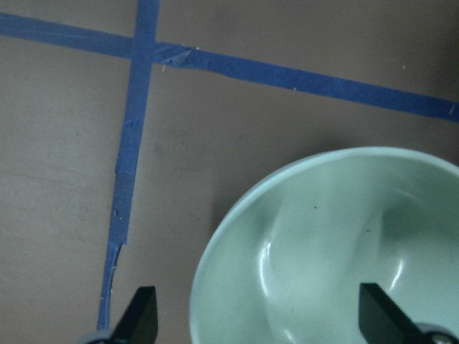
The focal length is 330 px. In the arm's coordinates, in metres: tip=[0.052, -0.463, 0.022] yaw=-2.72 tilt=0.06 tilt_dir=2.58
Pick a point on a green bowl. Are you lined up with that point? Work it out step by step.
Green bowl: pixel (341, 218)
Going straight down, the gripper lands at: (252, 275)
Offset right in the picture ≈ 0.049 m
Offset up in the picture ≈ 0.028 m
Picture right, in the arm's axes = (cos(yaw), sin(yaw)) = (cos(-2.72), sin(-2.72)) = (-0.912, -0.409)
Picture up, in the arm's axes = (-sin(yaw), cos(yaw)) = (0.409, -0.912)
Move = offset right × picture right + offset up × picture up = 0.049 × (-0.912, -0.409) + 0.028 × (0.409, -0.912) = (-0.033, -0.046) m
New position = tip + move = (0.052, -0.463) + (-0.033, -0.046) = (0.019, -0.509) m
Length of the move = √((-0.033)² + (-0.046)²) = 0.057 m
Lined up (within 0.02 m)? 0.057 ≥ 0.02, so no
